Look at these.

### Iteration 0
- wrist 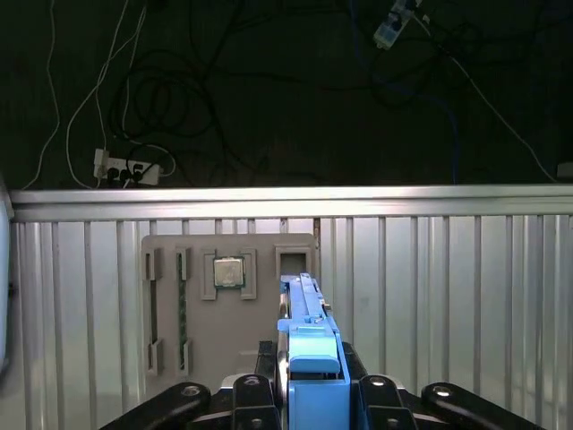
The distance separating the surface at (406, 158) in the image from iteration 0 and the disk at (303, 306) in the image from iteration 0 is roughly 121.0 centimeters.

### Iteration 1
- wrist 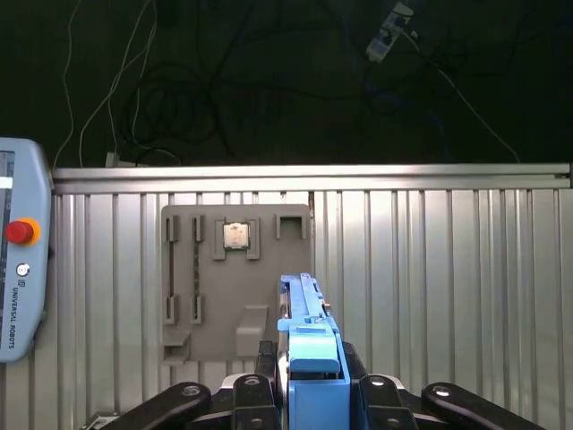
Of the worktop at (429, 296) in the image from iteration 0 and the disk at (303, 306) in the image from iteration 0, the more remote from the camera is the worktop.
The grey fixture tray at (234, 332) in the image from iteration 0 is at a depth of 42.6 centimeters.

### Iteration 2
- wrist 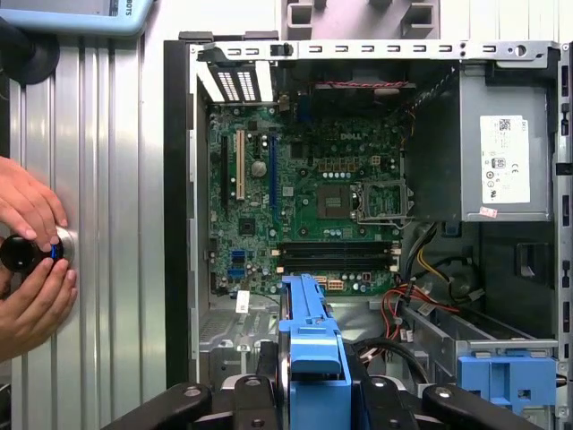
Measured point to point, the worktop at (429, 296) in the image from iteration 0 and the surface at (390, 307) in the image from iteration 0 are 5.1 centimeters apart.

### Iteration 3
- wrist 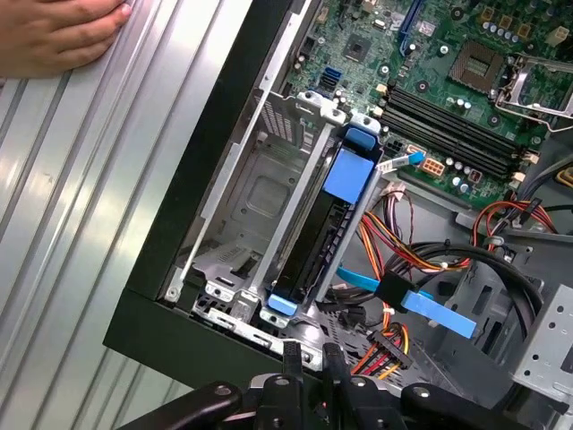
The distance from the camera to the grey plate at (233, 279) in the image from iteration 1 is 49.4 centimeters.

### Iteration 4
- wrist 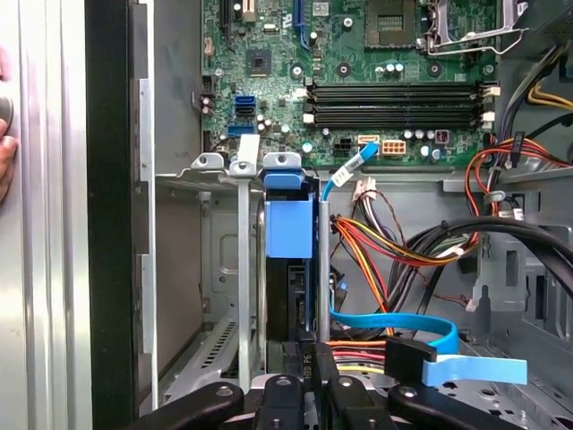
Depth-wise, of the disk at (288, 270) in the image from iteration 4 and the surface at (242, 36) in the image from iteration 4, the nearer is the disk at (288, 270) in the image from iteration 4.
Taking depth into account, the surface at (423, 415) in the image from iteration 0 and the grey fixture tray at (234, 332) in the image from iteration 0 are 35.0 centimeters apart.
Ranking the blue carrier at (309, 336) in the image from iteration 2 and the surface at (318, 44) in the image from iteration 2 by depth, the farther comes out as the surface at (318, 44) in the image from iteration 2.
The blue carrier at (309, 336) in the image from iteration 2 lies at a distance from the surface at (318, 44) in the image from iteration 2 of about 25.3 centimeters.
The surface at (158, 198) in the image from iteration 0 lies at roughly 42.9 centimeters from the camera.
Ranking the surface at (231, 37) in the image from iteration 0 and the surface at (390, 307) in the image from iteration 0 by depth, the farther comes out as the surface at (231, 37) in the image from iteration 0.
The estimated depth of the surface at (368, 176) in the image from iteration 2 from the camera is 45.4 centimeters.
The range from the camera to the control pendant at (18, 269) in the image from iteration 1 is 46.2 centimeters.
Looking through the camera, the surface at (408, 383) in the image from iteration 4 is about 11.0 centimeters away.
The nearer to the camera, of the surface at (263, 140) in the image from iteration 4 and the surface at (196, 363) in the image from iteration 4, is the surface at (196, 363) in the image from iteration 4.
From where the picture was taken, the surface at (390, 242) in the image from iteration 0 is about 43.6 centimeters away.
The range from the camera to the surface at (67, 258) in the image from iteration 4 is 33.3 centimeters.
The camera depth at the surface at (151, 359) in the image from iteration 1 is 50.0 centimeters.
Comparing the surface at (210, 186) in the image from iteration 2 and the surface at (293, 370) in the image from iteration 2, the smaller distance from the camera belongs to the surface at (293, 370) in the image from iteration 2.
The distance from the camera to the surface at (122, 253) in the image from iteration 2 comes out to 47.2 centimeters.
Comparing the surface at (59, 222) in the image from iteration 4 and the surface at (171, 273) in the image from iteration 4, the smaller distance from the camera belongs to the surface at (171, 273) in the image from iteration 4.
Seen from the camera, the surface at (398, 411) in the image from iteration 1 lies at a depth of 9.6 centimeters.
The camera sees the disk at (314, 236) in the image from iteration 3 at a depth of 20.8 centimeters.
